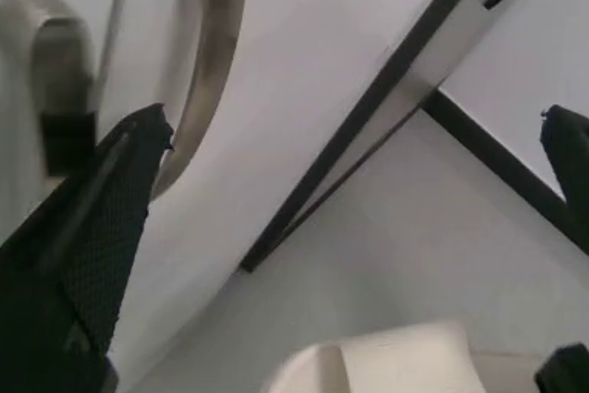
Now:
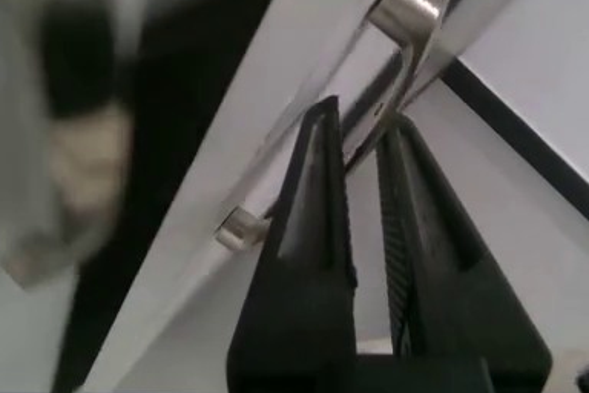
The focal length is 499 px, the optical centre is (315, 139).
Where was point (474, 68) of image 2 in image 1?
[455, 98]
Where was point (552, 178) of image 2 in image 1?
[538, 201]
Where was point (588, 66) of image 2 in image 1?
[563, 91]
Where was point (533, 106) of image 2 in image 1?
[513, 132]
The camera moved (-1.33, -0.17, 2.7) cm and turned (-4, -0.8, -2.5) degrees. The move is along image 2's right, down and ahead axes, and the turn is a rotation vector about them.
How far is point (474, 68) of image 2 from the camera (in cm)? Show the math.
Match in image 1: (455, 98)
Lens distortion: small
With the camera's turn undone = (455, 98) rotated by (4, 0.8, 2.5) degrees = (466, 69)
Disparity in x = 466 - 474 = -8 px, too small to triangulate
Estimated depth ≈ 129.9 cm
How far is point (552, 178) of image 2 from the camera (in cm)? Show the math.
Match in image 1: (538, 201)
Lens distortion: small
With the camera's turn undone = (538, 201) rotated by (4, 0.8, 2.5) degrees = (543, 176)
Disparity in x = 543 - 552 = -9 px, too small to triangulate
Estimated depth ≈ 125.3 cm
